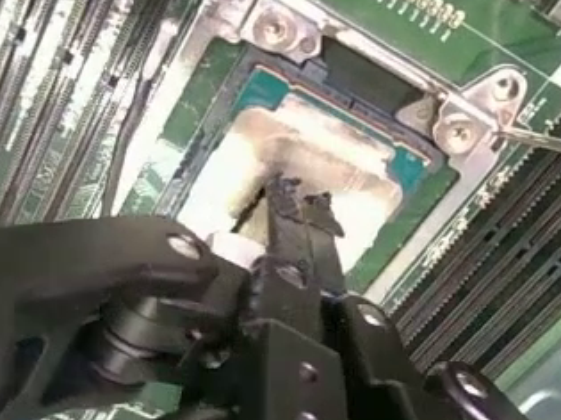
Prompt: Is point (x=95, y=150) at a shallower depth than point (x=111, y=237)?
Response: No.

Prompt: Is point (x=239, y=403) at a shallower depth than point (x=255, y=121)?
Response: Yes.

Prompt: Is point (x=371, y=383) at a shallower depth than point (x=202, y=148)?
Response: Yes.

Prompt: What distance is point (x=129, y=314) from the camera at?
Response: Close to 10.3 centimeters.

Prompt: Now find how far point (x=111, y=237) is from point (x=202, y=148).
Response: Roughly 6.0 centimeters in a straight line.

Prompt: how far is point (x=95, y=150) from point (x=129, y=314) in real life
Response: Looks like 6.8 centimeters.

